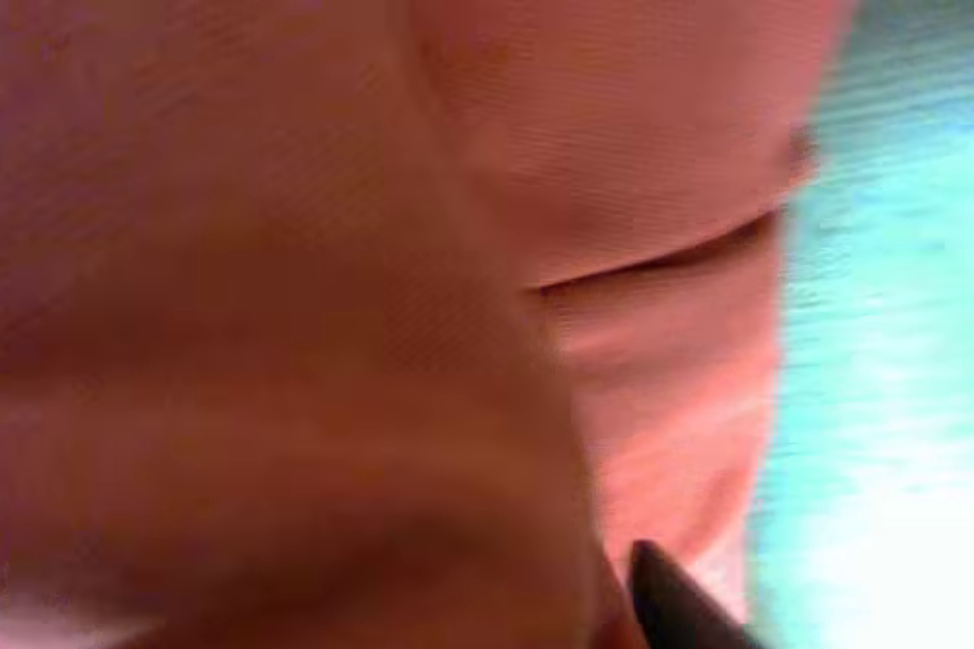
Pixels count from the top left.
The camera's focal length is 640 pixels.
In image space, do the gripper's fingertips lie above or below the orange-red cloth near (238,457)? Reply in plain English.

In the camera image, the gripper's fingertips are below the orange-red cloth near (238,457).

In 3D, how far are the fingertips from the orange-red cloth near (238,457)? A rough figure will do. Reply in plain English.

Looks like 48 mm.

